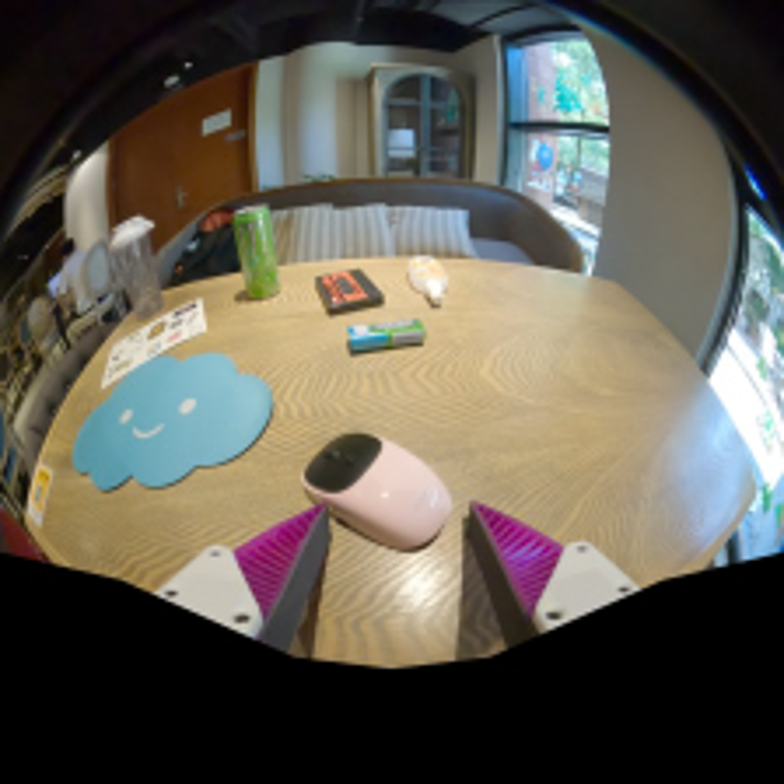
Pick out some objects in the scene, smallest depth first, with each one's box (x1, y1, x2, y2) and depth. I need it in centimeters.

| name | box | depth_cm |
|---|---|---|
| pink computer mouse | [301, 434, 452, 550] | 18.1 |
| blue cloud-shaped mat | [74, 354, 273, 490] | 26.1 |
| blue and green packet | [346, 318, 427, 354] | 32.6 |
| green can | [231, 206, 280, 298] | 36.4 |
| black and red box | [315, 270, 385, 315] | 41.5 |
| white printed paper | [102, 298, 206, 388] | 41.7 |
| white plastic bottle | [410, 256, 448, 308] | 43.7 |
| striped cushion | [273, 203, 340, 266] | 110.4 |
| striped cushion | [332, 203, 396, 259] | 110.8 |
| striped cushion | [388, 206, 476, 259] | 111.8 |

